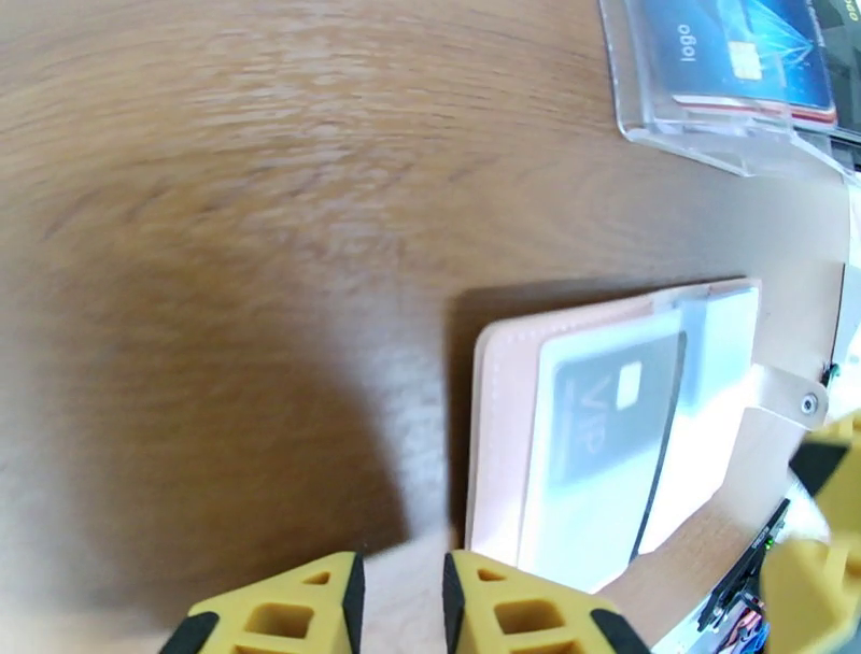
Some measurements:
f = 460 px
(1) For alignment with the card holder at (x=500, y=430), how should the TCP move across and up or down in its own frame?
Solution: 16 mm right and 25 mm up.
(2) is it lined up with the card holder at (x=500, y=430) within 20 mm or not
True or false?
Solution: False.
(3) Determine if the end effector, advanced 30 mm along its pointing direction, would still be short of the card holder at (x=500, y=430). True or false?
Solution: False.
